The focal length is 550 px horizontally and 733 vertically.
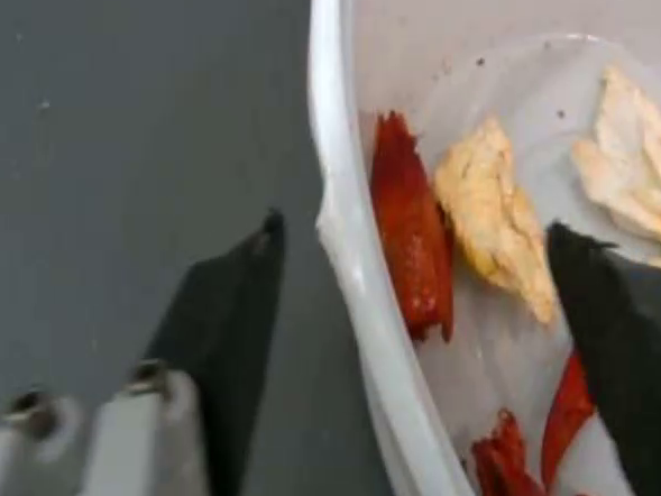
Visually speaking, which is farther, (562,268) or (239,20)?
(239,20)

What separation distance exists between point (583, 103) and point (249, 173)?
0.416 ft

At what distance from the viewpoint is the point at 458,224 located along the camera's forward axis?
0.566 feet

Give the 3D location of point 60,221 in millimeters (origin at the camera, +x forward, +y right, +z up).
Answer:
(189, -90, 7)

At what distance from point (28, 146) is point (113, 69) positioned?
38 millimetres

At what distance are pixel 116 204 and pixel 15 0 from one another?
0.079 m

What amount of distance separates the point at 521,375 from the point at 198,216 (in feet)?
0.390

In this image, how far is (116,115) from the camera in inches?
8.19

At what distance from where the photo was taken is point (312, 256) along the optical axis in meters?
0.201

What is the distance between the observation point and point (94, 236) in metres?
0.189

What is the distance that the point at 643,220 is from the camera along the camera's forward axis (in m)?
0.182

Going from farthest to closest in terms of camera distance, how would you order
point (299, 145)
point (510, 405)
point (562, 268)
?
point (299, 145) > point (510, 405) > point (562, 268)

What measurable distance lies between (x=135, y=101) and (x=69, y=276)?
0.188ft

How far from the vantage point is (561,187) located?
18.8 centimetres

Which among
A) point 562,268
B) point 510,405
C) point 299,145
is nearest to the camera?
point 562,268

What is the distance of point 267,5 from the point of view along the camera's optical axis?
0.242m

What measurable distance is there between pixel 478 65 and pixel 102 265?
0.461 feet

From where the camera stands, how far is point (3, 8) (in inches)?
8.50

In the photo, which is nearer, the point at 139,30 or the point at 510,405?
the point at 510,405

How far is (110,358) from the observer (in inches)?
6.92

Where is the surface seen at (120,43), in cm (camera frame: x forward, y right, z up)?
(22.0, -8.1, 6.0)

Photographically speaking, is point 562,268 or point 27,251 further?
point 27,251

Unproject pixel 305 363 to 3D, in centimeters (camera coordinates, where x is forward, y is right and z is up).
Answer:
(18.7, -0.8, -2.9)
